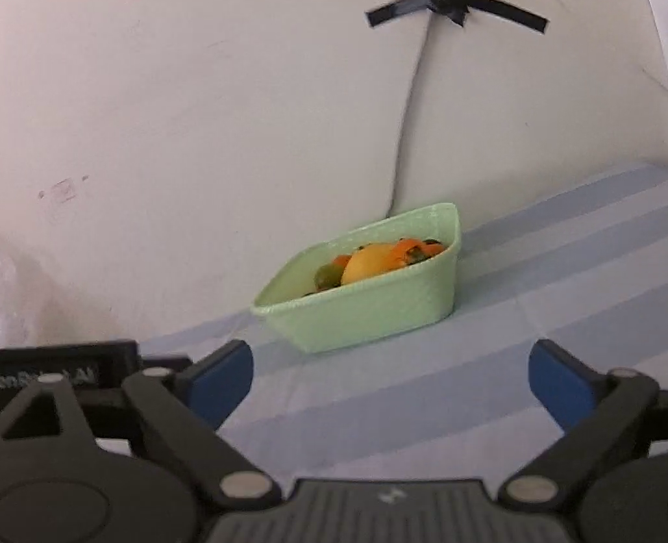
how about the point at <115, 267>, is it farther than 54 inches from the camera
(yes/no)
no
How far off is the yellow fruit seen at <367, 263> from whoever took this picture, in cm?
35.8 centimeters.
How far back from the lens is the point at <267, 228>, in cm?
53.7 centimeters or so.
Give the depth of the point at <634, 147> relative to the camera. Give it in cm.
The depth is 47.7 centimeters.
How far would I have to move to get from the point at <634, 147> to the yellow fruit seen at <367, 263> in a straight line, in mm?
Around 374 millimeters, point to point.
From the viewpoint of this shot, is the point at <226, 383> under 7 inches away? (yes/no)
yes
